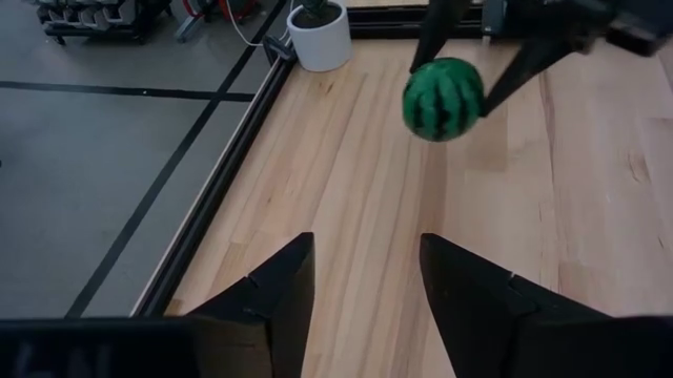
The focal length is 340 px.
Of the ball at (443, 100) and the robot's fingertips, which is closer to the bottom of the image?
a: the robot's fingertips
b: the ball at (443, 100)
a
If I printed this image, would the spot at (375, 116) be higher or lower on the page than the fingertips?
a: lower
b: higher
b
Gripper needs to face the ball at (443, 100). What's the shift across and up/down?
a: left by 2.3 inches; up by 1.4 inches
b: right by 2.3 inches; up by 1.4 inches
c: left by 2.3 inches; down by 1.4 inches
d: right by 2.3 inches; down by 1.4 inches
b
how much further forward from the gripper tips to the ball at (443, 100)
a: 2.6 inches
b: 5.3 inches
b
